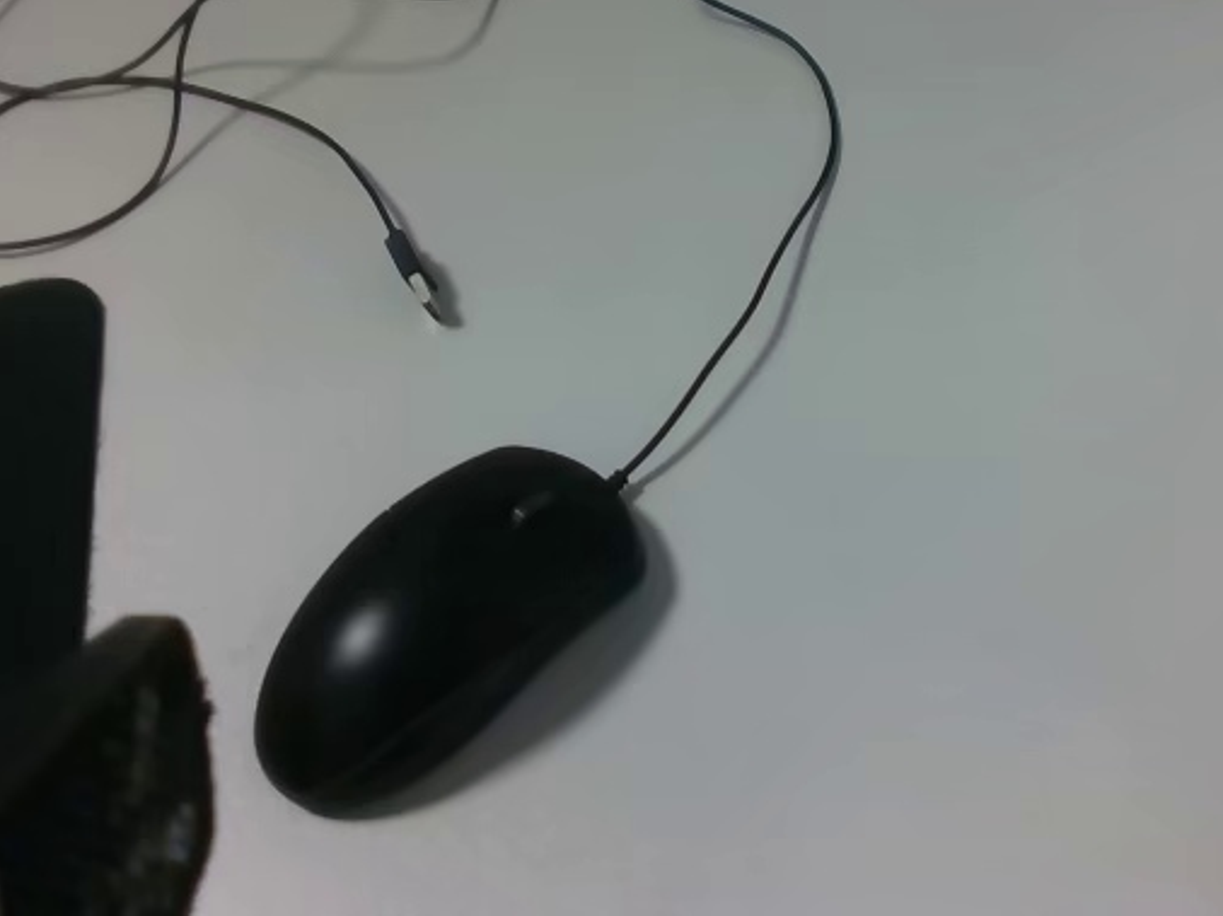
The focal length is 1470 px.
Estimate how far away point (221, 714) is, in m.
0.395
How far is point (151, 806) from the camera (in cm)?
10.8
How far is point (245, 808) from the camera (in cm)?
37.8
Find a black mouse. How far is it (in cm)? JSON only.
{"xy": [460, 590], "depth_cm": 37.2}
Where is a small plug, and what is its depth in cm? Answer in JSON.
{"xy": [402, 250], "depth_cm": 47.7}
